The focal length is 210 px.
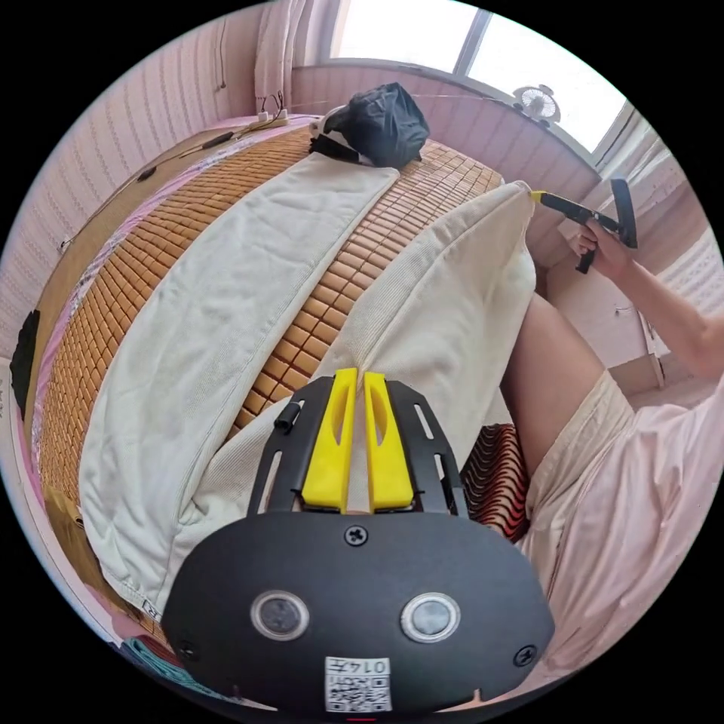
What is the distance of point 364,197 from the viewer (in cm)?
33.0

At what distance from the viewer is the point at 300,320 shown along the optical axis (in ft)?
0.82

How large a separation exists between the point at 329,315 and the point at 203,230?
337 mm

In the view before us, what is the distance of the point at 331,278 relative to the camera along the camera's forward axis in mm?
274

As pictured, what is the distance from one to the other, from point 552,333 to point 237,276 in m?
0.47

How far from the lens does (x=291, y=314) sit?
0.785 ft

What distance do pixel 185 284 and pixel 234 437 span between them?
245 mm

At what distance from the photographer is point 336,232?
0.965 feet

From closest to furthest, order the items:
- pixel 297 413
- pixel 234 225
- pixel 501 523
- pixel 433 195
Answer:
pixel 297 413 < pixel 501 523 < pixel 234 225 < pixel 433 195

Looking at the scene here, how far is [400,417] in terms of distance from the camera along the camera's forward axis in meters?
0.09

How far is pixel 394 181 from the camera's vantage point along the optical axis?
0.37 m

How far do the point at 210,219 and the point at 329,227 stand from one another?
26.5cm

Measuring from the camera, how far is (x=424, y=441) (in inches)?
3.09

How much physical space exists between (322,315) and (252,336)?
8.9 cm

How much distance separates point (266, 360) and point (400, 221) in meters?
0.34

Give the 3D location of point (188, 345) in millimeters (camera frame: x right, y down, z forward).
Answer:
(-229, -31, 219)

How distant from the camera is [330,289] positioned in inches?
10.58

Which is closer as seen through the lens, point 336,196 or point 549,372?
point 549,372

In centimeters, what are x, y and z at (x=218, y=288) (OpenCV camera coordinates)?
(-20.6, -11.4, 24.6)

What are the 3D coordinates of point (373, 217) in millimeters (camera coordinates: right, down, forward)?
(18, -275, 330)

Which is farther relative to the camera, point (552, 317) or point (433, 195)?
point (433, 195)

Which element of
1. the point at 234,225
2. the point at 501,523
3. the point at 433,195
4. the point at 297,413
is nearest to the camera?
the point at 297,413

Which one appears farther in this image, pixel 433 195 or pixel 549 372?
pixel 433 195
